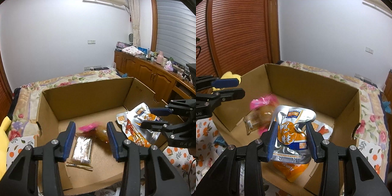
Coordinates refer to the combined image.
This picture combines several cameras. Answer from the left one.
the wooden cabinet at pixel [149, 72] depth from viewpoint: 131.0 cm
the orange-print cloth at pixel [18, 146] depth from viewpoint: 18.1 cm
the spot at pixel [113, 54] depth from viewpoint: 206.8 cm
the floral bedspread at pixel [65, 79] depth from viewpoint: 111.4 cm
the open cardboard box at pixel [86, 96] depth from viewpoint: 27.8 cm
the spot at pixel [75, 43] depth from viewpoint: 157.4 cm
